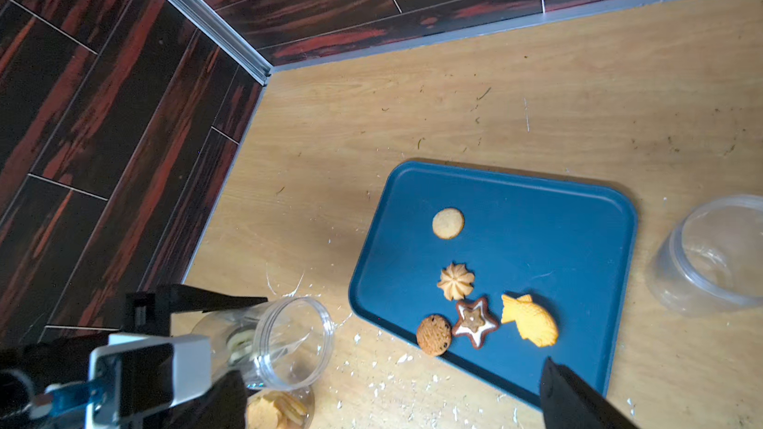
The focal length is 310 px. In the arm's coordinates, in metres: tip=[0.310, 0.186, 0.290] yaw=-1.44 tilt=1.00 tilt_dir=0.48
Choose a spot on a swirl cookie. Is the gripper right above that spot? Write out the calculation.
Swirl cookie: pixel (454, 282)
Where the gripper would land: (520, 375)
Offset right in the picture: about -0.056 m
Offset up in the picture: about 0.092 m
Picture right, in the arm's axes = (cos(yaw), sin(yaw)) = (cos(-1.44), sin(-1.44)) = (0.130, -0.991)
Picture up, in the arm's axes = (-sin(yaw), cos(yaw)) = (0.991, 0.130)
Move = offset right * picture right + offset up * picture up = -0.056 * (0.130, -0.991) + 0.092 * (0.991, 0.130) = (0.084, 0.067) m
Goal = tip + move = (0.310, 0.186) + (0.084, 0.067) = (0.394, 0.253) m
Length of the move = sqrt(0.084^2 + 0.067^2) = 0.107 m
Lined up (within 0.02 m)? 0.107 >= 0.02, so no
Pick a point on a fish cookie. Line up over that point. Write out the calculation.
Fish cookie: pixel (530, 320)
Where the gripper would land: (520, 375)
Offset right in the picture: about 0.019 m
Offset up in the picture: about 0.047 m
Picture right, in the arm's axes = (cos(yaw), sin(yaw)) = (cos(-1.44), sin(-1.44)) = (0.130, -0.991)
Picture up, in the arm's axes = (-sin(yaw), cos(yaw)) = (0.991, 0.130)
Move = offset right * picture right + offset up * picture up = 0.019 * (0.130, -0.991) + 0.047 * (0.991, 0.130) = (0.049, -0.013) m
Goal = tip + move = (0.310, 0.186) + (0.049, -0.013) = (0.359, 0.173) m
Length of the move = sqrt(0.049^2 + (-0.013)^2) = 0.051 m
Lined up before the move (within 0.02 m)? 0.051 >= 0.02, so no
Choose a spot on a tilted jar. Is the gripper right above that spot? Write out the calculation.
Tilted jar: pixel (272, 342)
Where the gripper would land: (520, 375)
Offset right in the picture: about -0.134 m
Offset up in the picture: about 0.020 m
Picture right, in the arm's axes = (cos(yaw), sin(yaw)) = (cos(-1.44), sin(-1.44)) = (0.130, -0.991)
Picture up, in the arm's axes = (-sin(yaw), cos(yaw)) = (0.991, 0.130)
Move = offset right * picture right + offset up * picture up = -0.134 * (0.130, -0.991) + 0.020 * (0.991, 0.130) = (0.002, 0.135) m
Goal = tip + move = (0.310, 0.186) + (0.002, 0.135) = (0.312, 0.321) m
Length of the move = sqrt(0.002^2 + 0.135^2) = 0.135 m
Lined up (within 0.02 m)? 0.135 >= 0.02, so no
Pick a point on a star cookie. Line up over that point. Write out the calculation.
Star cookie: pixel (474, 322)
Where the gripper would land: (520, 375)
Offset right in the picture: about -0.037 m
Offset up in the picture: about 0.048 m
Picture right, in the arm's axes = (cos(yaw), sin(yaw)) = (cos(-1.44), sin(-1.44)) = (0.130, -0.991)
Picture up, in the arm's axes = (-sin(yaw), cos(yaw)) = (0.991, 0.130)
Move = offset right * picture right + offset up * picture up = -0.037 * (0.130, -0.991) + 0.048 * (0.991, 0.130) = (0.043, 0.043) m
Goal = tip + move = (0.310, 0.186) + (0.043, 0.043) = (0.353, 0.229) m
Length of the move = sqrt(0.043^2 + 0.043^2) = 0.061 m
Lined up before the move (within 0.02 m)? 0.061 >= 0.02, so no
